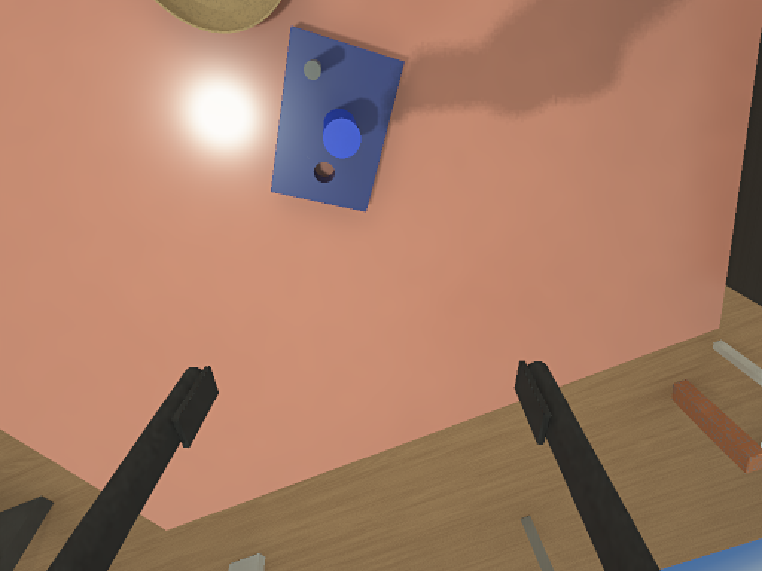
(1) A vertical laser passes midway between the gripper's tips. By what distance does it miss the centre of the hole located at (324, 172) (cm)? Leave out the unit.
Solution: 1.9
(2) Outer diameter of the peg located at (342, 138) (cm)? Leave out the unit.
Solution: 3.0
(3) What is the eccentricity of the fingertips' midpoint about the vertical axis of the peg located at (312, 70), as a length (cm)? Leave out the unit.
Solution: 7.9
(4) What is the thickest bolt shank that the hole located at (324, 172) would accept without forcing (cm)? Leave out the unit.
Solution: 2.1
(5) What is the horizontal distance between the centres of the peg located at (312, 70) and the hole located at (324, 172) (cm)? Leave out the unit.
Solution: 9.0
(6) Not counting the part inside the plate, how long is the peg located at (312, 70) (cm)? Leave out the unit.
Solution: 6.3
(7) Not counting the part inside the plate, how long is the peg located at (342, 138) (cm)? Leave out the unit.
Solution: 6.3
